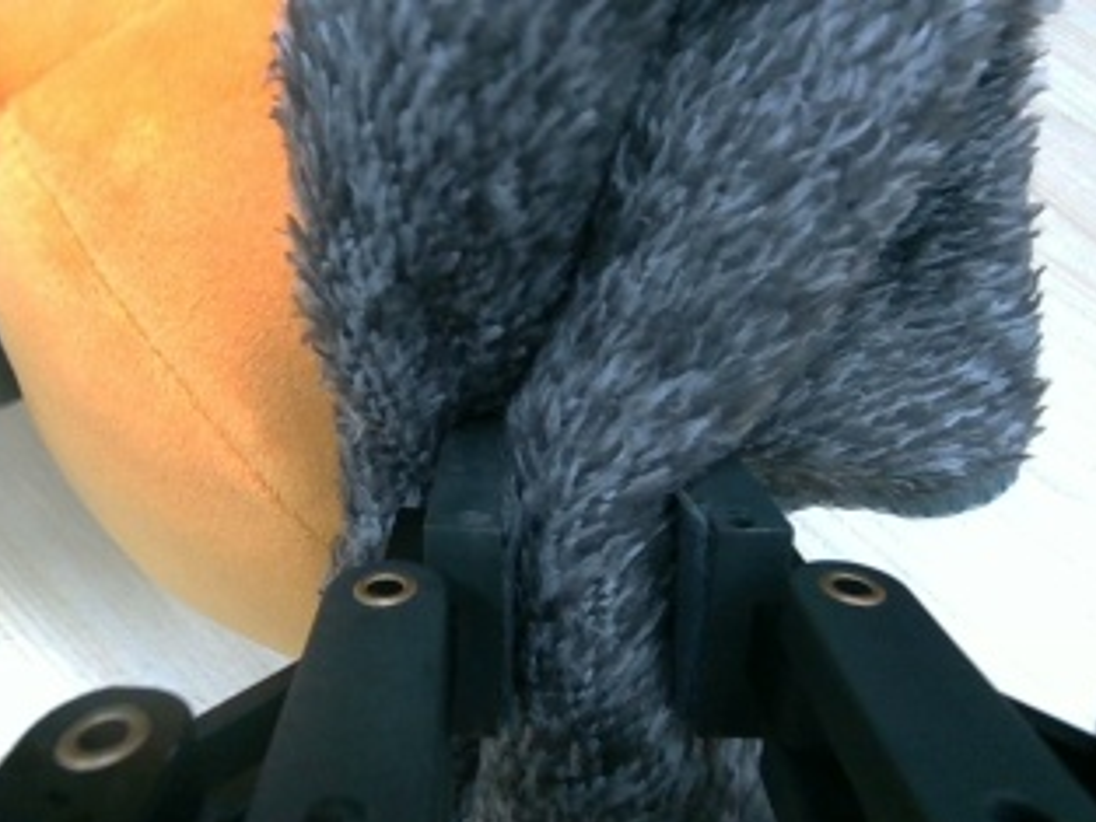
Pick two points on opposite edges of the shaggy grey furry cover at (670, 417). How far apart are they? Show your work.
True size ≈ 8.7 cm
Endpoints: (341, 417), (1034, 417)
Size in pixels = 1034 - 341 = 693 px
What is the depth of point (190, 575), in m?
0.110
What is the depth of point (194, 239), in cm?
11.6
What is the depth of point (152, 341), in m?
0.109
